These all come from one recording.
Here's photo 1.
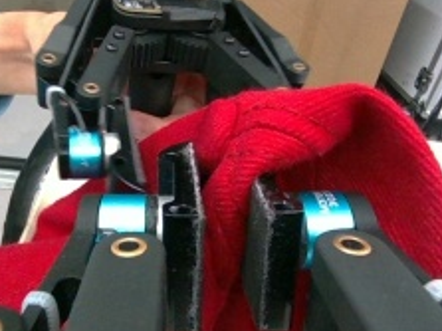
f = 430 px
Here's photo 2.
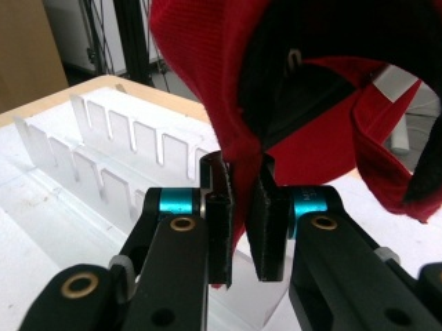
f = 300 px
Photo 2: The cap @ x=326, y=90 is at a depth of 4.5 inches.
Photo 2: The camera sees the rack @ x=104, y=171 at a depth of 8.5 inches.
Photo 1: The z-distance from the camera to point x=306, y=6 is 70.1 inches.
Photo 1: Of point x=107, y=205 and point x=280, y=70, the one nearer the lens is point x=107, y=205.
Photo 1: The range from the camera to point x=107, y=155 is 5.0 inches.
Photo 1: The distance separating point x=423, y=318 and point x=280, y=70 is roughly 5.4 inches.
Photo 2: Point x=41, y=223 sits 10.3 inches from the camera.
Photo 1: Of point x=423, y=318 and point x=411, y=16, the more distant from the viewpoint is point x=411, y=16.
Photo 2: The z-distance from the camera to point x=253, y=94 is 3.2 inches.
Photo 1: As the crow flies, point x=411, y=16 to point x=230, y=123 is 93.6 inches.
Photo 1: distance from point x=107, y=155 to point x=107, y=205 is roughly 1.9 inches
